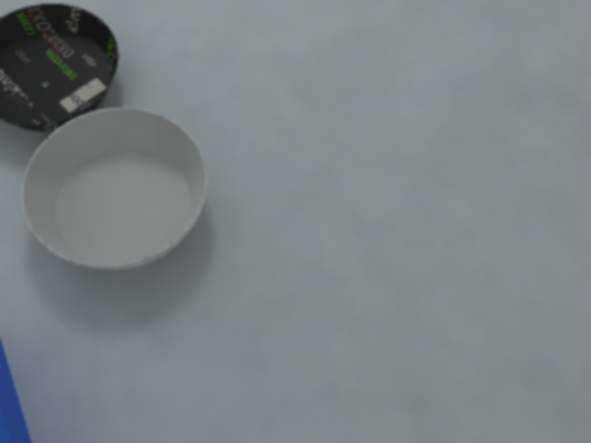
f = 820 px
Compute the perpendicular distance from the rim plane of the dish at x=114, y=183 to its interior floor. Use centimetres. 3.0 centimetres.
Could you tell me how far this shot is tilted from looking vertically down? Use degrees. 28 degrees.
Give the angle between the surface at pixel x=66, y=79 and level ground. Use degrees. 0 degrees.
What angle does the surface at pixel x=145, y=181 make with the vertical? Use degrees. 90 degrees.
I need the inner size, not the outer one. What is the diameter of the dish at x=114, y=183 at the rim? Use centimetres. 12.3 centimetres.
